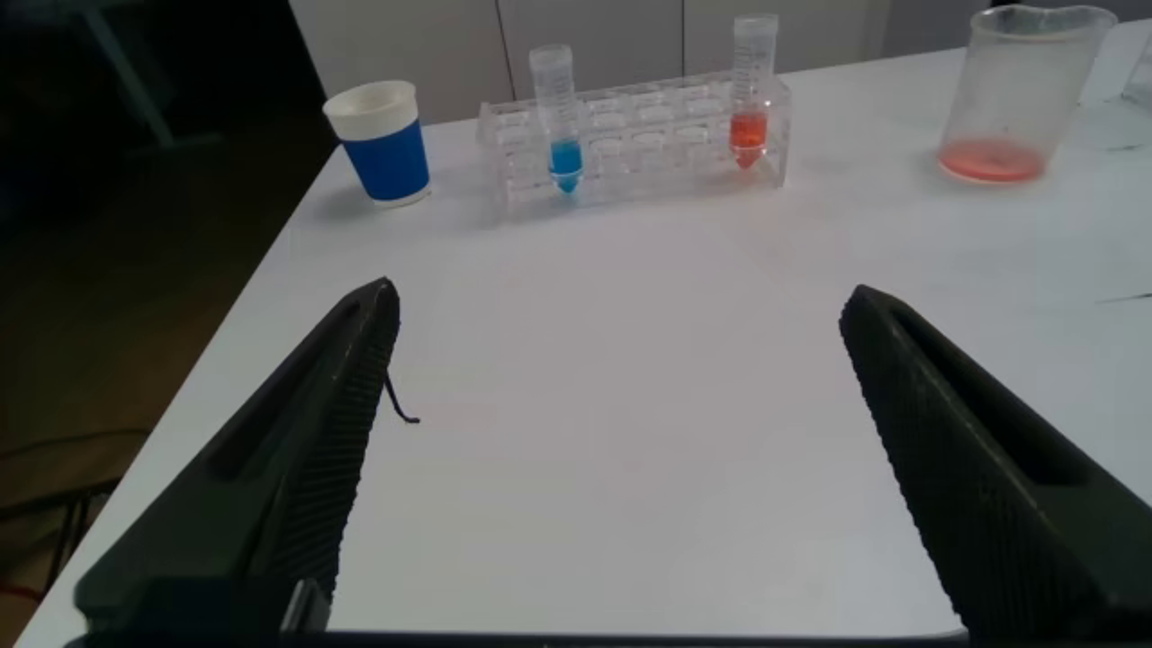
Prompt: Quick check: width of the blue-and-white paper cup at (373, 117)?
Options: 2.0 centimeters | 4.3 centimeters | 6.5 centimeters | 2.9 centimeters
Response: 6.5 centimeters

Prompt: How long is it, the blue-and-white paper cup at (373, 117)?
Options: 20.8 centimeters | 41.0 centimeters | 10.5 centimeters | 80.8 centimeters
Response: 10.5 centimeters

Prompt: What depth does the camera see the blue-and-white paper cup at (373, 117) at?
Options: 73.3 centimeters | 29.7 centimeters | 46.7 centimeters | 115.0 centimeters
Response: 46.7 centimeters

